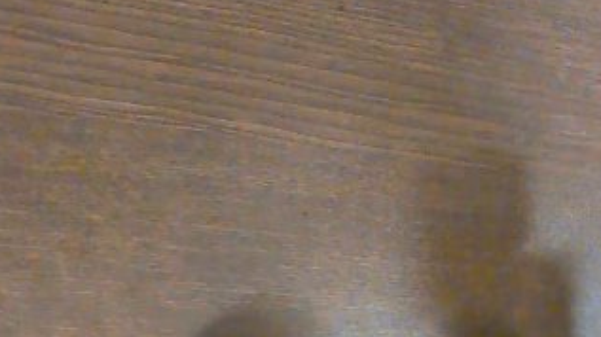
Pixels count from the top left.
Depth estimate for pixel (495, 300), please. 33.1 cm.
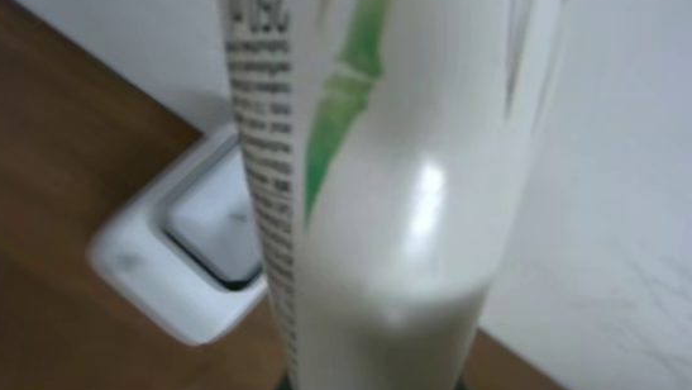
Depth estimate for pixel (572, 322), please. 35.9 cm.
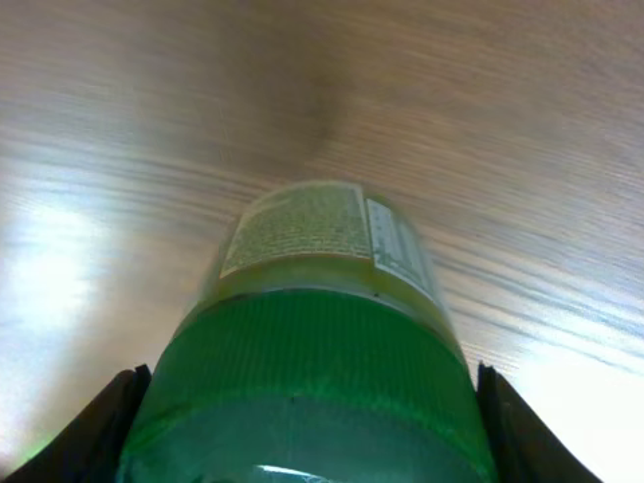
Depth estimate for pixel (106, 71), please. 19.0 cm.
